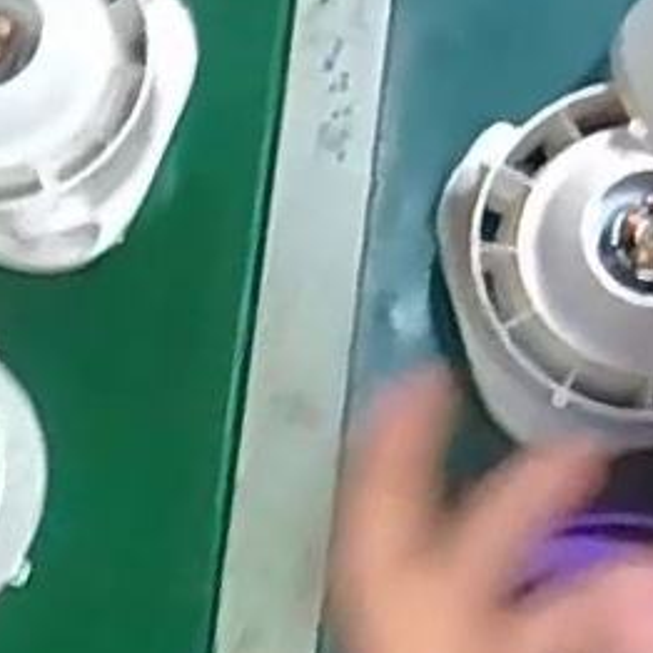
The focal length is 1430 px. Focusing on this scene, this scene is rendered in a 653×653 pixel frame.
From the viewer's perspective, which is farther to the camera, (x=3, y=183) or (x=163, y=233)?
(x=163, y=233)

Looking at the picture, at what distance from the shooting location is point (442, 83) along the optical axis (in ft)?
1.974

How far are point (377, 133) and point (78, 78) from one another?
0.125 meters

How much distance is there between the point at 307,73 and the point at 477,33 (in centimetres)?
7.4

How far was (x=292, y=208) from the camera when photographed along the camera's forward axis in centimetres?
59.6

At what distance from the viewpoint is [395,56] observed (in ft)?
1.973

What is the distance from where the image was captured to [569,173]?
21.34 inches

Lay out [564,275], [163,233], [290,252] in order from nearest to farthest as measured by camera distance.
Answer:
[564,275] < [290,252] < [163,233]

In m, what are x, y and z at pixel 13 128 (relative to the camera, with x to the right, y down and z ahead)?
(-0.122, -0.077, 0.557)

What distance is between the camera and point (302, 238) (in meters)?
0.594

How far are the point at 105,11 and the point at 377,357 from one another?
179mm

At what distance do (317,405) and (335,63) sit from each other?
144 mm

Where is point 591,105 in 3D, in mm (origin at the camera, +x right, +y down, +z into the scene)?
(101, -84, 550)

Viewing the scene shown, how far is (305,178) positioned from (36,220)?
113 millimetres

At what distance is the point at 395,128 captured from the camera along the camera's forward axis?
23.48 inches

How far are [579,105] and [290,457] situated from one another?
0.178 m

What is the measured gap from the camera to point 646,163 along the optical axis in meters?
0.526

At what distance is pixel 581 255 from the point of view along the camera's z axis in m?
0.529

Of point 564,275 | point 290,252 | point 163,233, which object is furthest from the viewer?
point 163,233

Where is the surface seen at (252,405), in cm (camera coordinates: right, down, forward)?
(-3.0, 3.2, 57.7)

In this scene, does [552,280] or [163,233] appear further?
[163,233]

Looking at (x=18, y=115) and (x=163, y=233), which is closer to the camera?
(x=18, y=115)

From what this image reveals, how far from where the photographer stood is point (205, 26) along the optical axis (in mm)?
791
